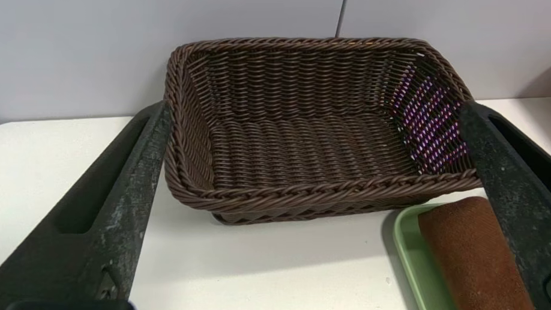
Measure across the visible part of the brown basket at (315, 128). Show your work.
Real span ≈ 18.8 cm
Edges: (313, 39), (325, 216)
Span in the image = sqrt((325 - 313)^2 + (216 - 39)^2) = 177 px
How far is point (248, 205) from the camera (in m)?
0.293
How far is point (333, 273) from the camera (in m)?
0.358
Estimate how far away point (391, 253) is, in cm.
37.6
